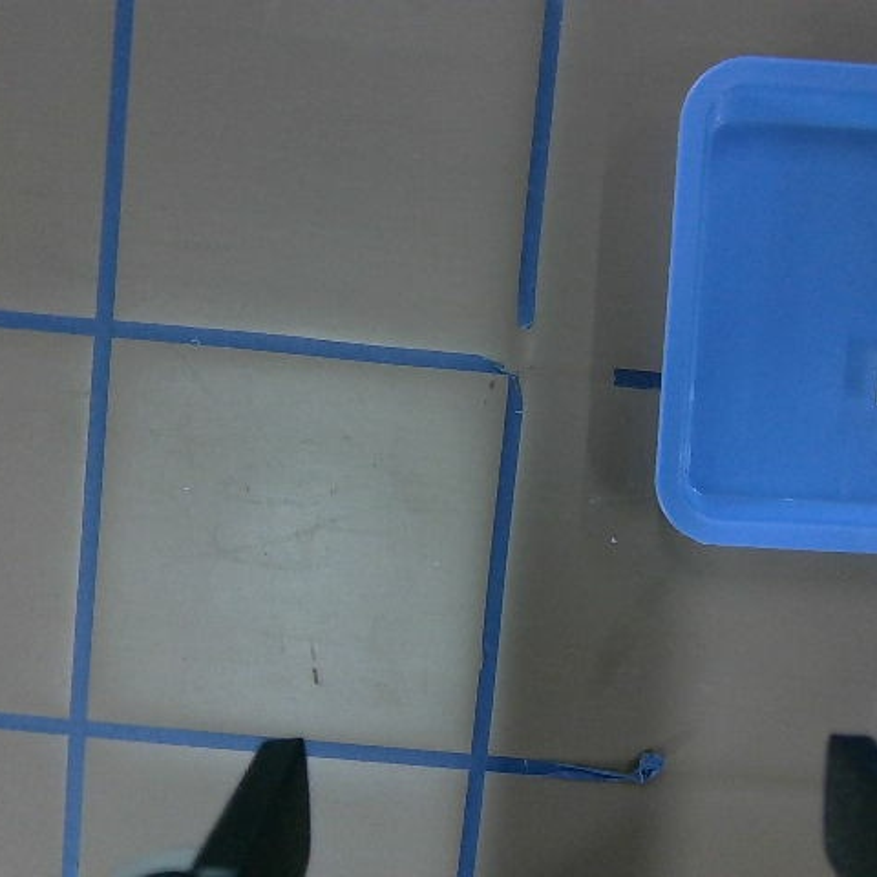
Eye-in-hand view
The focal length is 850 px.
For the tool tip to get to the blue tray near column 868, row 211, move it 196 millimetres right, 153 millimetres up and 354 millimetres forward.
